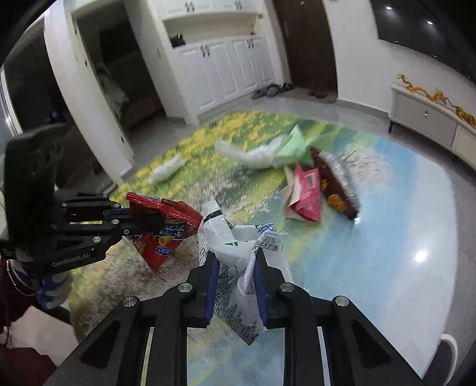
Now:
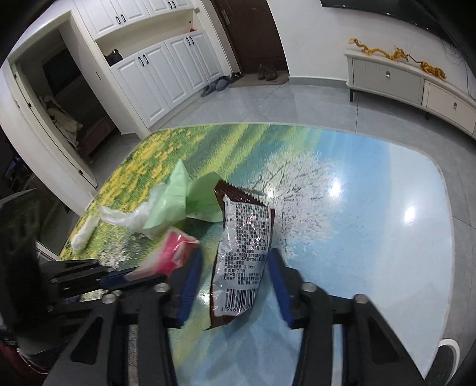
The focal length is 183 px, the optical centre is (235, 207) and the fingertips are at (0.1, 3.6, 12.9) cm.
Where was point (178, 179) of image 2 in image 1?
[299, 135]
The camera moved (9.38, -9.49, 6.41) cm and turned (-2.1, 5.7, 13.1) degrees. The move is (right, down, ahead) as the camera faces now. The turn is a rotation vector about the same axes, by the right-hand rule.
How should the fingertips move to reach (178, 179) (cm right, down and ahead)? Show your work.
Same point in image 1: (299, 135)
Lens distortion: too large to triangulate
Estimated depth: about 16.5 cm
Right of the camera: about -5.3 cm
Down from the camera: about -2.6 cm
Offset = (right, down, depth) - fingertips = (-5.3, -2.6, 16.5) - (0.1, 3.6, 12.9) = (-5.4, -6.2, 3.6) cm
Would closing now pinch that exact spot? no
